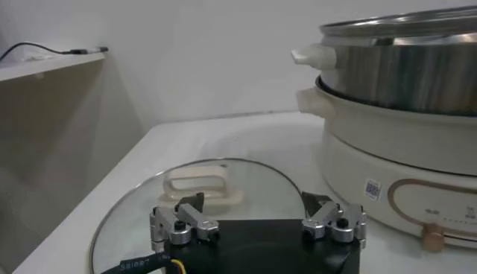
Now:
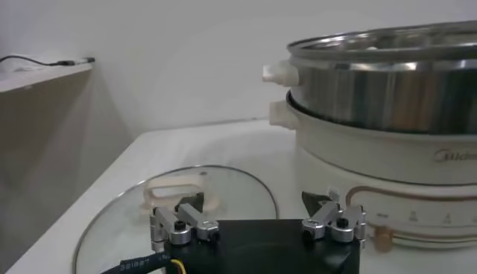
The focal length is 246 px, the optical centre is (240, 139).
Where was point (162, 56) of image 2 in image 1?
[176, 45]
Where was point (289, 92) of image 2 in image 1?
[319, 78]
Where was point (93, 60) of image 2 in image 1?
[106, 50]
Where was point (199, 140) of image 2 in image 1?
[214, 132]
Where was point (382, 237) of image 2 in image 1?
[432, 237]
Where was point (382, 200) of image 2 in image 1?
[432, 194]
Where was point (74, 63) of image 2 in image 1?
[86, 52]
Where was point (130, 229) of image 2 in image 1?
[148, 223]
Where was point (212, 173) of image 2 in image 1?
[232, 166]
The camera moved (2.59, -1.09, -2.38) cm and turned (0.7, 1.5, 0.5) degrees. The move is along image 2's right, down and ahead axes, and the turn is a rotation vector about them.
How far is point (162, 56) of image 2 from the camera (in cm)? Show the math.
Match in image 1: (176, 45)
Lens distortion: small
Without the rotation = (176, 45) rotated by (-0.7, -1.5, -0.5) degrees = (169, 48)
Parallax in y = 48 − 56 = -8 px, too small to triangulate
Estimated depth ≈ 63.8 cm
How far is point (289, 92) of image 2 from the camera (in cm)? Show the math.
Match in image 1: (319, 78)
Lens distortion: small
Without the rotation = (319, 78) rotated by (-0.7, -1.5, -0.5) degrees = (311, 81)
Parallax in x = 311 − 289 = 22 px
Pixels from centre = 311 − 240 = 71 px
Depth = (focal length × move right − pixels from centre × move ahead) / parallax = (246 × 2.59 − 71 × (-2.38)) / 22 = (637.14 − (-168.98)) / 22 = 806.12 / 22 = 36.6 cm
